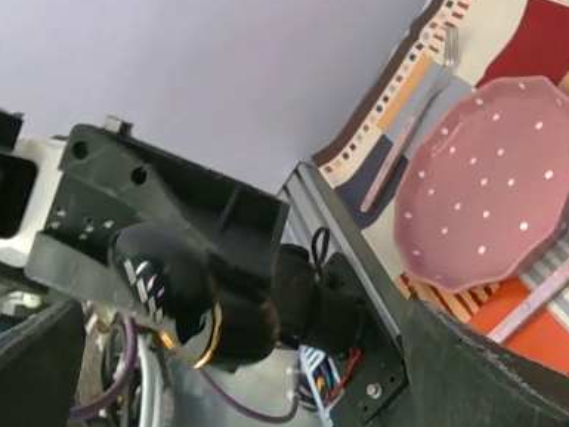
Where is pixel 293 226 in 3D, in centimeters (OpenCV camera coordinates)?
(1.1, 1.8, 78.2)

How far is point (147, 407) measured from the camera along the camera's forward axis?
0.787 meters

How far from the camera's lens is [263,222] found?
247 mm

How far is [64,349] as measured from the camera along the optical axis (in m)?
0.127

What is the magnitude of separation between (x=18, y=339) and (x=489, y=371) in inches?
3.39

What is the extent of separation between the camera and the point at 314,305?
1.790 feet

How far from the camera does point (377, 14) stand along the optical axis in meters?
0.737

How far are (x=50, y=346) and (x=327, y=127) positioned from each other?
708 mm

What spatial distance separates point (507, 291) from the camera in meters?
0.458

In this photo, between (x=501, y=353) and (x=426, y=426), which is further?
(x=426, y=426)

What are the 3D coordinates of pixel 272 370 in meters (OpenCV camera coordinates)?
(-0.015, 0.190, 0.698)

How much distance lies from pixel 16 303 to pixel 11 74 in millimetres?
315

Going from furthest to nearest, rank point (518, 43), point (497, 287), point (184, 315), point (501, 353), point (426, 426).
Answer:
point (518, 43) → point (497, 287) → point (184, 315) → point (426, 426) → point (501, 353)

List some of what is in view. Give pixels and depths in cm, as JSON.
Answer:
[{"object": "pink plate", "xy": [492, 203], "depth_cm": 49.6}]

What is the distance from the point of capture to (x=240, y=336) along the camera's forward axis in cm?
16.2

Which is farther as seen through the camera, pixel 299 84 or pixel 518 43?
pixel 299 84

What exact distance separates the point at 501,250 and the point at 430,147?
0.152 meters

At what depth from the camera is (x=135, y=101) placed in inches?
28.75
